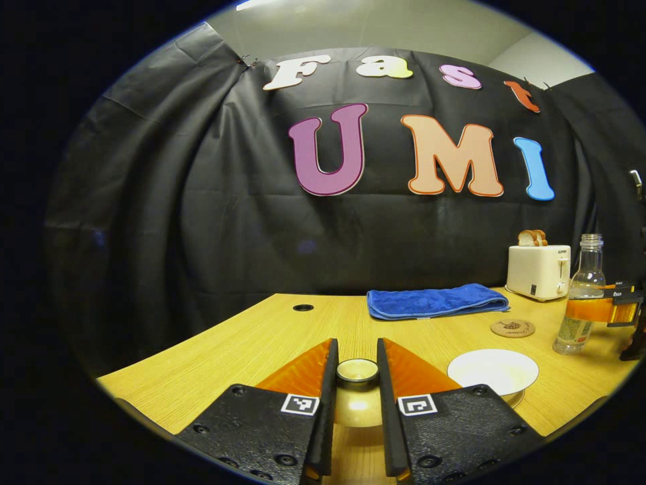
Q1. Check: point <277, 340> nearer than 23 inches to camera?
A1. yes

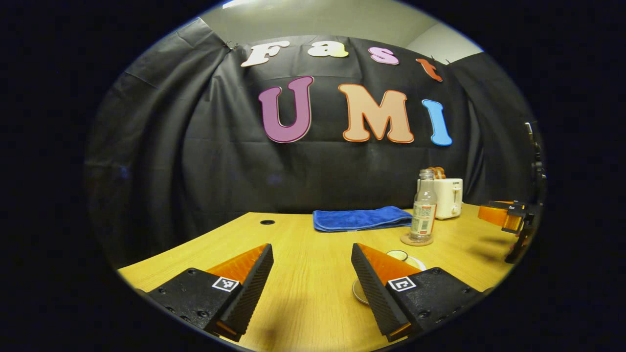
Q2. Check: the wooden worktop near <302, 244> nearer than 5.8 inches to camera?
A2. no

